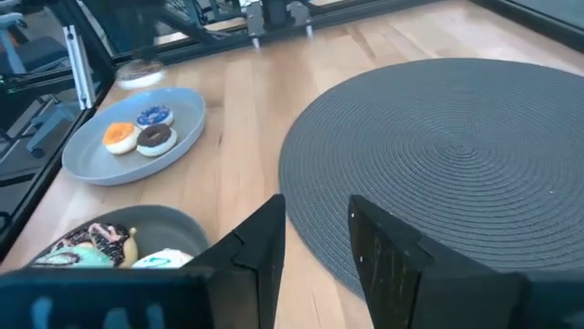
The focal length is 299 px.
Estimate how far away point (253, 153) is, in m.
0.350
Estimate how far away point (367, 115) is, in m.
0.360
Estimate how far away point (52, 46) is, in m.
2.013
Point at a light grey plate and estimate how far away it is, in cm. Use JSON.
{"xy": [183, 149], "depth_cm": 36.1}
